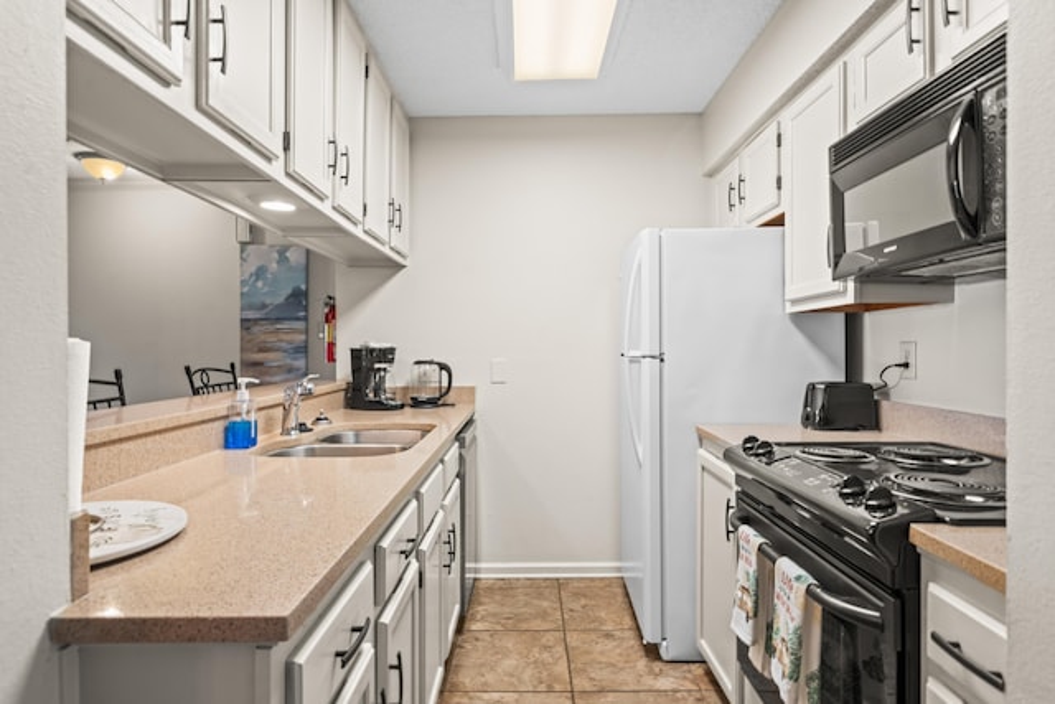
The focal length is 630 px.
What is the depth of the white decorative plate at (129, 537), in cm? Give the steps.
Opposite edges: (89, 534), (187, 524)
Physical size: about 15.5 cm
Size in the image = sqrt((187 - 89)^2 + (534 - 524)^2) = 99 px
Depth = focal length * physical size / size in the image = 630 * 15.5 / 99 = 98.6 cm
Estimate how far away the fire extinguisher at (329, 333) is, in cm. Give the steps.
Opposite edges: (330, 295), (329, 363)
Physical size: about 36.1 cm
Size in the image = sqrt((330 - 329)^2 + (363 - 295)^2) = 68 px
Depth = focal length * physical size / size in the image = 630 * 36.1 / 68 = 334.5 cm
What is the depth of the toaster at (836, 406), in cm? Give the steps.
Opposite edges: (802, 406), (879, 406)
Physical size: about 26.5 cm
Size in the image = 879 - 802 = 77 px
Depth = focal length * physical size / size in the image = 630 * 26.5 / 77 = 216.8 cm
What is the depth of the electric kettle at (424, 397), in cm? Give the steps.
Opposite edges: (430, 359), (430, 407)
Physical size: about 25.4 cm
Size in the image = 407 - 359 = 48 px
Depth = focal length * physical size / size in the image = 630 * 25.4 / 48 = 333.4 cm
